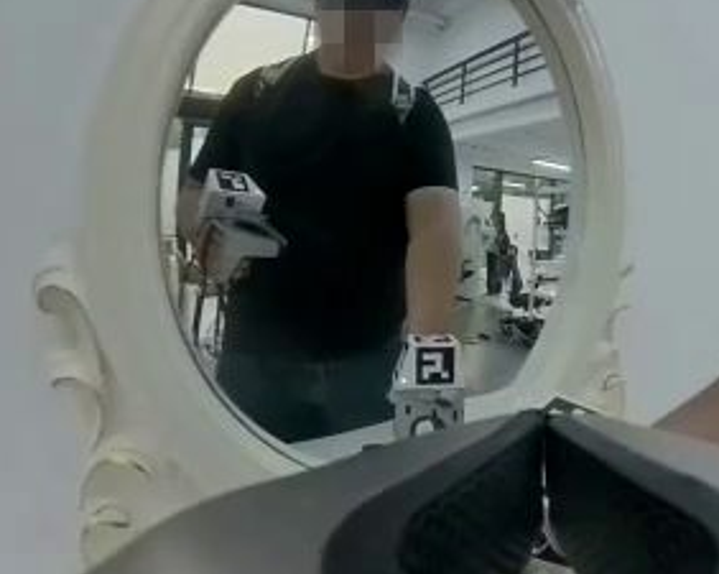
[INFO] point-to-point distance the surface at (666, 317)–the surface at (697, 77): 49.5 centimetres.
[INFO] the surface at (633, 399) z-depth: 51.0 centimetres.
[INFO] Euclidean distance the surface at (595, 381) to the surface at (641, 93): 44.0 centimetres.
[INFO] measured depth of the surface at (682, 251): 51.2 centimetres.
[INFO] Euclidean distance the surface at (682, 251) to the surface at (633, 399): 28.5 centimetres.
